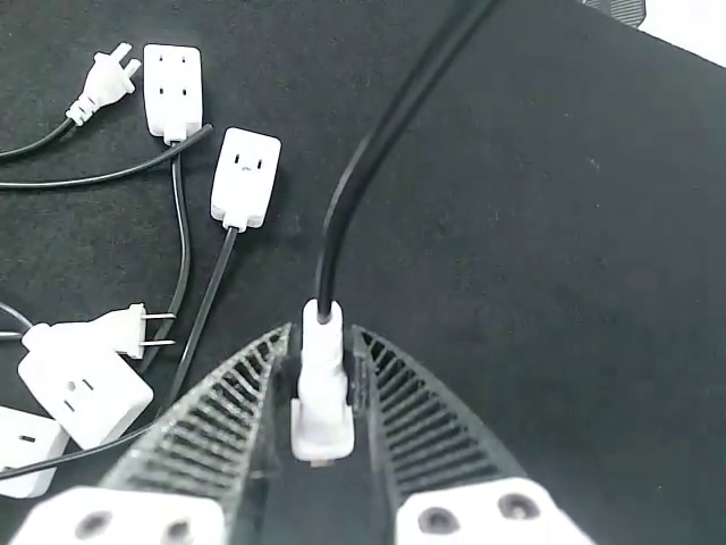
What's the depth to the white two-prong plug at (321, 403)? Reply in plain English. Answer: About 126 millimeters from the camera.
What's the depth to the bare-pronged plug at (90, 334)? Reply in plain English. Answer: Close to 226 millimeters.
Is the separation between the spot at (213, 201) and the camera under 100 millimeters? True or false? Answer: false
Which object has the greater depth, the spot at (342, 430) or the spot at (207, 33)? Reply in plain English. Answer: the spot at (207, 33)
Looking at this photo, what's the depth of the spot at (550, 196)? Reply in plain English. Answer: The spot at (550, 196) sits about 327 millimeters away.
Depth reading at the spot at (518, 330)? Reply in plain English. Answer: It's about 286 millimeters away.
